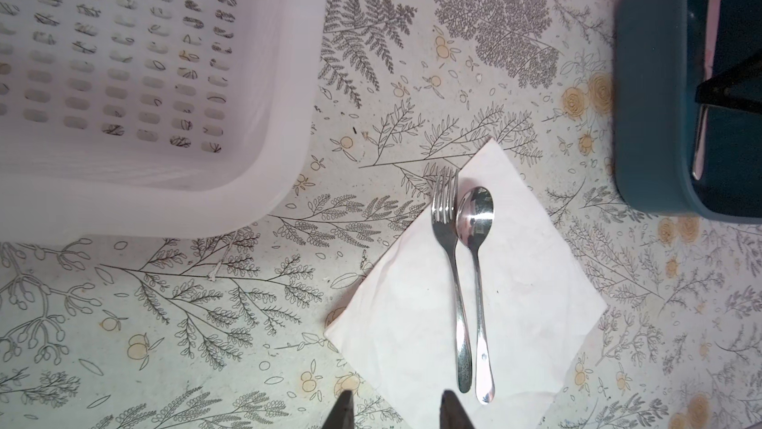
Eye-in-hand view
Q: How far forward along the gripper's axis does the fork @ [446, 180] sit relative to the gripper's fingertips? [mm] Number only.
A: 174
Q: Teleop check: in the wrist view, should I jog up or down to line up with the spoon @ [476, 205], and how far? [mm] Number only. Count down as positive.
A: -1
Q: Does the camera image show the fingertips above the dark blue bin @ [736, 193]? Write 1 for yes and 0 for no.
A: 0
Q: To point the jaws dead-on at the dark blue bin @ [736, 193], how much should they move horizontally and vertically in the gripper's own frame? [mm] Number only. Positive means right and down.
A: [361, 21]
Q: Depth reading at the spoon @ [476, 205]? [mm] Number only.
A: 233
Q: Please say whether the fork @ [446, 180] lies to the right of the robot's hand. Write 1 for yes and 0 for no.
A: 1
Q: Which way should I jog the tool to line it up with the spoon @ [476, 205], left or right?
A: right
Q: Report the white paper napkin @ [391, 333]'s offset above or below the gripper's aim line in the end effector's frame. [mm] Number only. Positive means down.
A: 72
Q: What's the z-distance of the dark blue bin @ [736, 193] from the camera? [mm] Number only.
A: 321
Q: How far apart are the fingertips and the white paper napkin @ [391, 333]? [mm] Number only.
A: 127
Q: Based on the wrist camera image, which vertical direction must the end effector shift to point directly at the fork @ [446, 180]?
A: up
